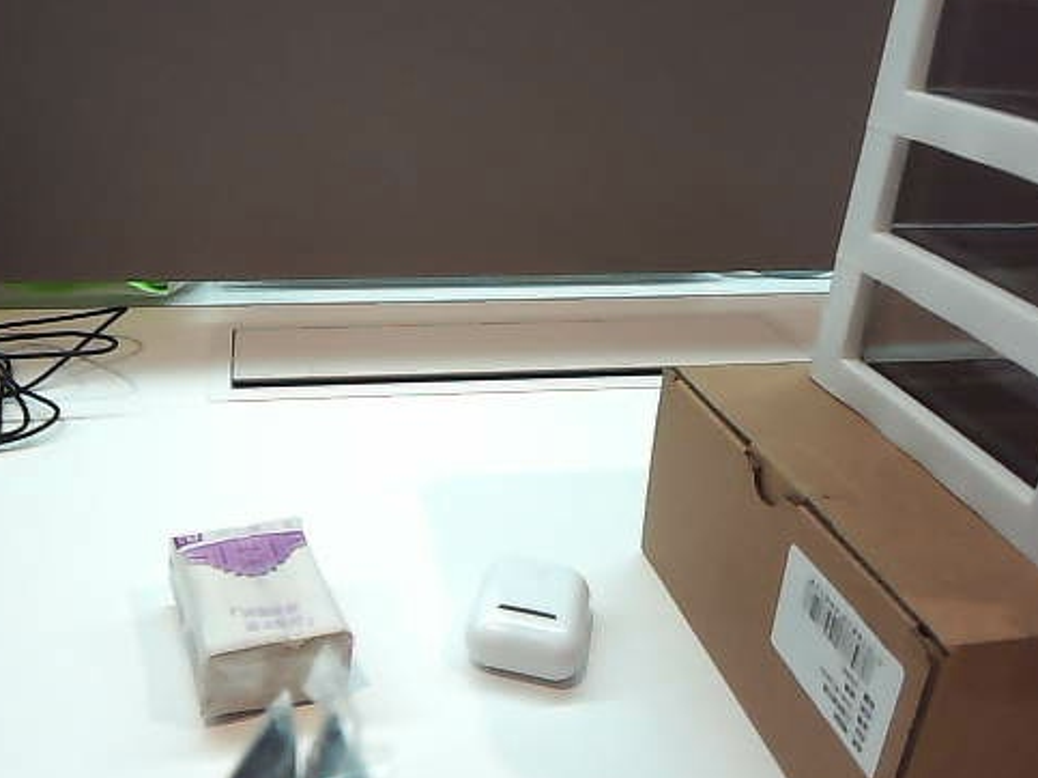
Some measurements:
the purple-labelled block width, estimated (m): 0.054
